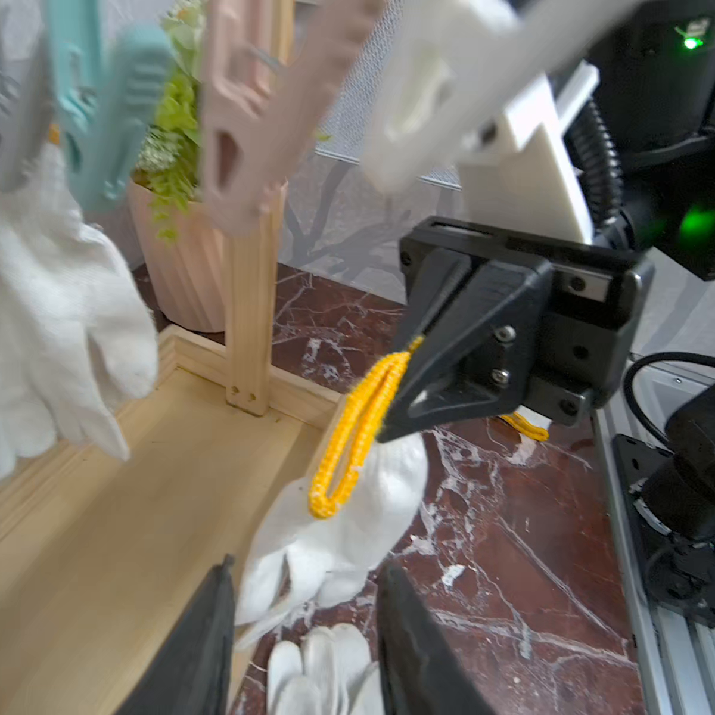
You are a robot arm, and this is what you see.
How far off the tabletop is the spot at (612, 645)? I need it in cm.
It's 0.0 cm up.

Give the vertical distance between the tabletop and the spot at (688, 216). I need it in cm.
It's 29.6 cm up.

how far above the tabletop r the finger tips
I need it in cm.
The drop is 25.4 cm.

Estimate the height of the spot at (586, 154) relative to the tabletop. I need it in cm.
Its height is 32.4 cm.

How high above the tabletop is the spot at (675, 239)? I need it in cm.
It's 28.4 cm up.

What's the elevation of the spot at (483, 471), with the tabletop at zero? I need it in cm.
It's 0.0 cm up.

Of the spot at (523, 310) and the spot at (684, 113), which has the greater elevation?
The spot at (684, 113) is higher.

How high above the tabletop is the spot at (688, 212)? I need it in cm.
It's 29.8 cm up.

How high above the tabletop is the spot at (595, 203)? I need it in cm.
Its height is 31.0 cm.

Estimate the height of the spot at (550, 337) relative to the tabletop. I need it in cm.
It's 26.3 cm up.

